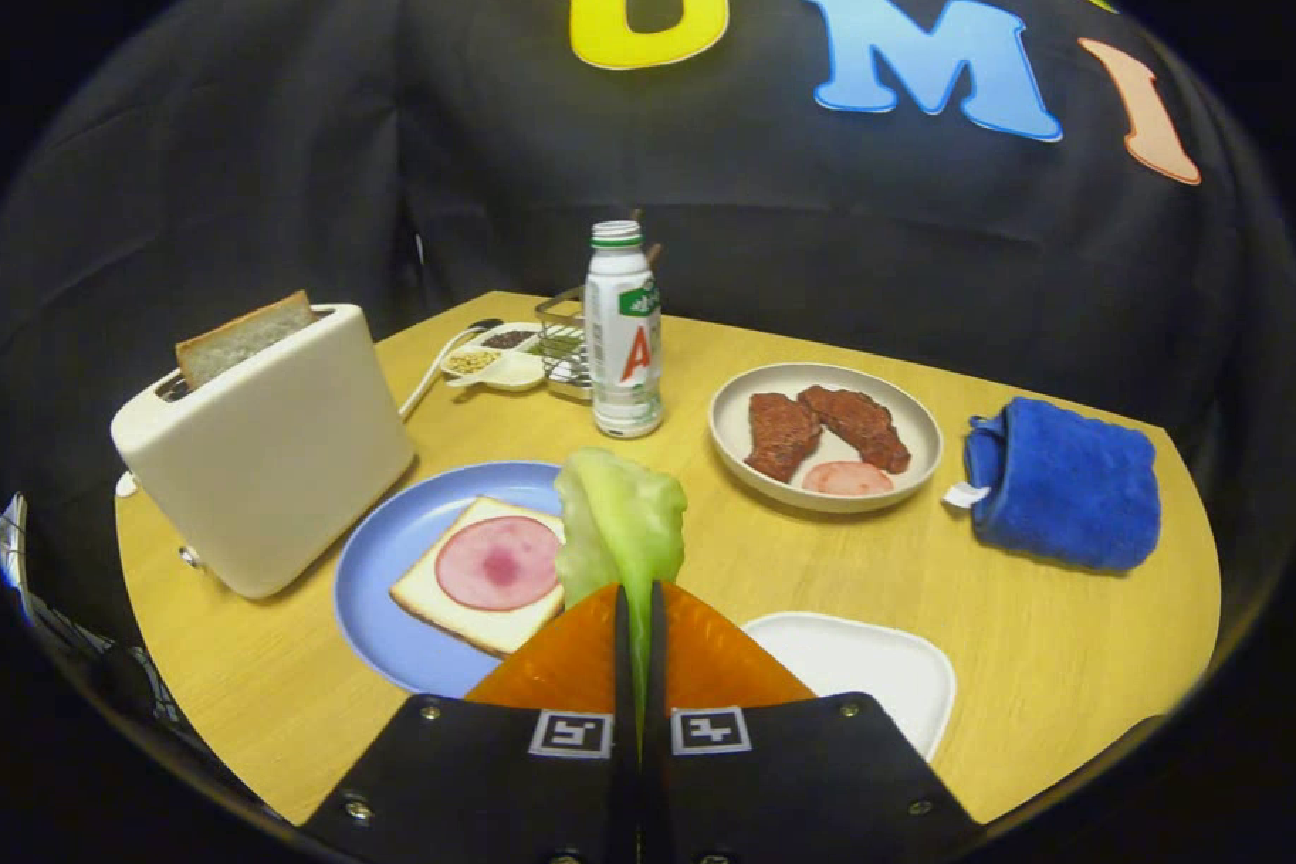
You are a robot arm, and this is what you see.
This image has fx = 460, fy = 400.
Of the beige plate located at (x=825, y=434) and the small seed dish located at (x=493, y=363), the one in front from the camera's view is the beige plate.
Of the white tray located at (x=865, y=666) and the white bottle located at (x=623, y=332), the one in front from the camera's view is the white tray.
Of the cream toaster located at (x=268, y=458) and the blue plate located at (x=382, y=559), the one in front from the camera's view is the cream toaster.
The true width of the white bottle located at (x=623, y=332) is 5.9 centimetres.
